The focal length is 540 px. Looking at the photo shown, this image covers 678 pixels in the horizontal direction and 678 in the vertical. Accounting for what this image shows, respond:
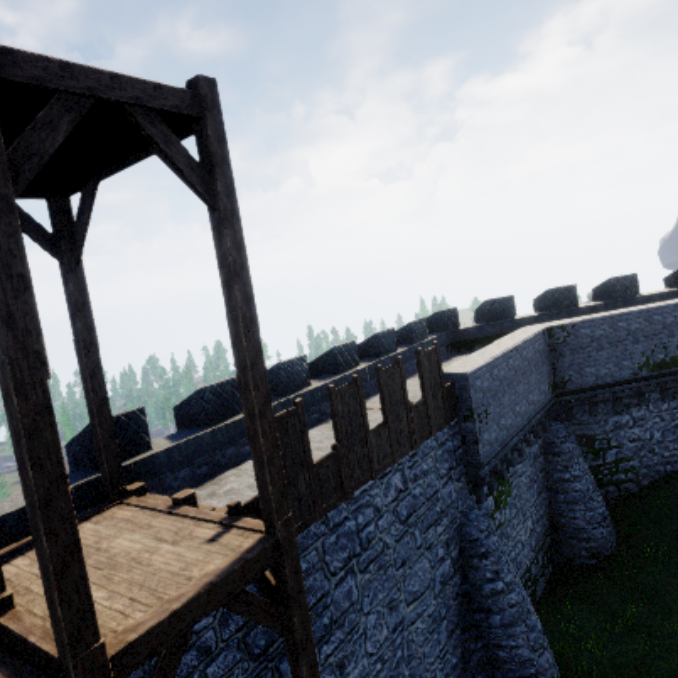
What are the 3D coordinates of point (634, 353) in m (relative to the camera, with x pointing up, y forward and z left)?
(-0.58, 22.52, -11.10)

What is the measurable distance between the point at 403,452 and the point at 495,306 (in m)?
14.9

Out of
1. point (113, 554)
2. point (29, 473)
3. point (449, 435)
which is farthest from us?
point (449, 435)

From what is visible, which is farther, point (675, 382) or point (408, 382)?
point (675, 382)

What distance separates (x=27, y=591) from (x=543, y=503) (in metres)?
18.9

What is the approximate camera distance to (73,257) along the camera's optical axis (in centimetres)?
891

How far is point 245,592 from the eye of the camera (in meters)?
6.59

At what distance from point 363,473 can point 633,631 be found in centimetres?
1155

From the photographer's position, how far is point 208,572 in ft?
20.8

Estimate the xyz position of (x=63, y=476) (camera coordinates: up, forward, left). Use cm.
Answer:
(-127, 465, 254)

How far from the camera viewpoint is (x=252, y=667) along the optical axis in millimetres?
8125

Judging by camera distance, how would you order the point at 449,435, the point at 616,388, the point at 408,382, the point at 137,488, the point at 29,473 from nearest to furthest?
1. the point at 29,473
2. the point at 137,488
3. the point at 449,435
4. the point at 408,382
5. the point at 616,388

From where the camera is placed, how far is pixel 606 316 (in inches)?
874

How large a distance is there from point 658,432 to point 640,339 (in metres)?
4.01

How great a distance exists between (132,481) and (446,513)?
26.2 ft

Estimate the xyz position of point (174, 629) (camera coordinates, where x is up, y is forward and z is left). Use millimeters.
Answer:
(-3140, 5600, 1785)

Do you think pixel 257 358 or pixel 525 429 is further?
pixel 525 429

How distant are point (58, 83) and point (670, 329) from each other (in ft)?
77.2

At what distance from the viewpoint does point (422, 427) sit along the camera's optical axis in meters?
13.5

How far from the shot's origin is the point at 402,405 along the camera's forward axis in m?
12.7

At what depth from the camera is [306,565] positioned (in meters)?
9.41

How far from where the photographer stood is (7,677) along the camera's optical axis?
5.09m

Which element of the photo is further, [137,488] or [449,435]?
[449,435]
